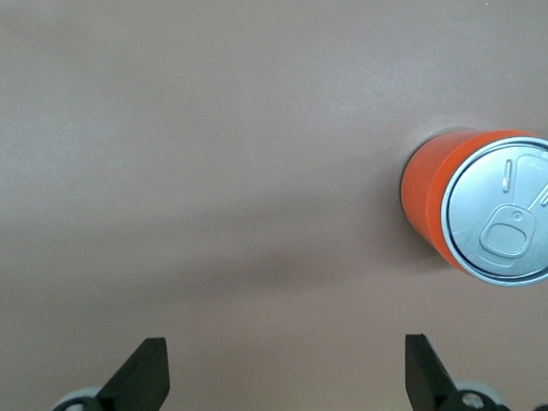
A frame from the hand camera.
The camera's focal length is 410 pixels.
**left/right distance from the fingertips to the can @ x=500, y=210
Give it in inches. Number only. Positive means right.**
8.5

**Give me the range from the camera to the can @ x=500, y=210. Give it in inches. Number only.**
17.3

**Need the vertical delta between the gripper's pointing axis and the can @ x=500, y=210 in gripper coordinates. Give it in inches. Number only. Count up as positive.**
0.4

